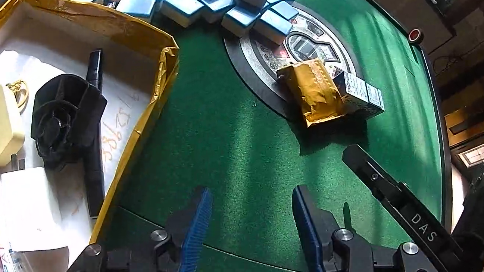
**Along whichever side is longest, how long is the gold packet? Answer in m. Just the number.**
0.073

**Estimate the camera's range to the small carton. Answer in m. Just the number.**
0.258

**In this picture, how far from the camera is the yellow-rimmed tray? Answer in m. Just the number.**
0.159

